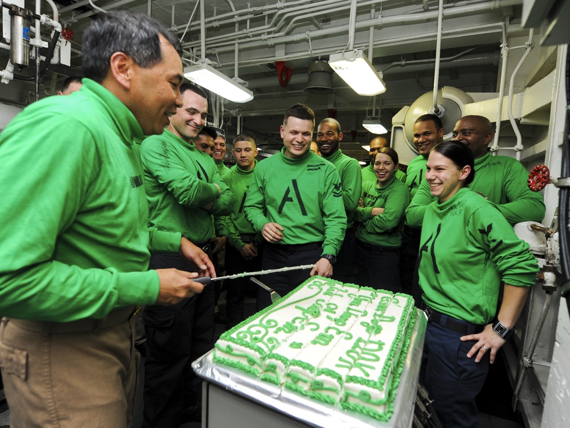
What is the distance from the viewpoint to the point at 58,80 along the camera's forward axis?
781 cm

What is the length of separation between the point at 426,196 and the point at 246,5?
151 inches

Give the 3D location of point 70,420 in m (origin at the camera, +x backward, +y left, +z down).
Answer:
(-1.09, 0.70, 0.67)

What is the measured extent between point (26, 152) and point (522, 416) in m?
3.25

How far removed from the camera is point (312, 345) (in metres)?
1.42

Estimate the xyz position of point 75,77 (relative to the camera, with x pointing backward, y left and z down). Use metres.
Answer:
(-3.02, 1.89, -1.23)

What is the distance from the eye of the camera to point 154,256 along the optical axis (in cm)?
237

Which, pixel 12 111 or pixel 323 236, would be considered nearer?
pixel 323 236

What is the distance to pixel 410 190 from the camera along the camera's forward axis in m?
4.04

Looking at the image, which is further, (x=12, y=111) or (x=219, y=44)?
(x=219, y=44)

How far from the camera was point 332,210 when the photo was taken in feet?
9.22

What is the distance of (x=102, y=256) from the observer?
1132 millimetres

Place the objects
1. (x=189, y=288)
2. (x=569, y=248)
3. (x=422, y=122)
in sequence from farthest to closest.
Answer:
(x=422, y=122)
(x=189, y=288)
(x=569, y=248)

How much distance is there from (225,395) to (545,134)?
393cm

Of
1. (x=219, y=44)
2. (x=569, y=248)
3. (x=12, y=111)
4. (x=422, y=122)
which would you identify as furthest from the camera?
(x=219, y=44)

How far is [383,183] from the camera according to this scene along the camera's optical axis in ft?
13.4

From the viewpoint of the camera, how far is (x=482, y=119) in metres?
3.04

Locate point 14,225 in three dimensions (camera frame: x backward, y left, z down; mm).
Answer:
(-838, 677, 29)

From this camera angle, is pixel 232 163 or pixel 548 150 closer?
pixel 548 150

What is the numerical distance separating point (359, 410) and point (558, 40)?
3.79 ft

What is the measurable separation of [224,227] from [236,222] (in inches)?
10.7

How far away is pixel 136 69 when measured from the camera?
117 cm

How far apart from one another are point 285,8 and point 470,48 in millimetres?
3173
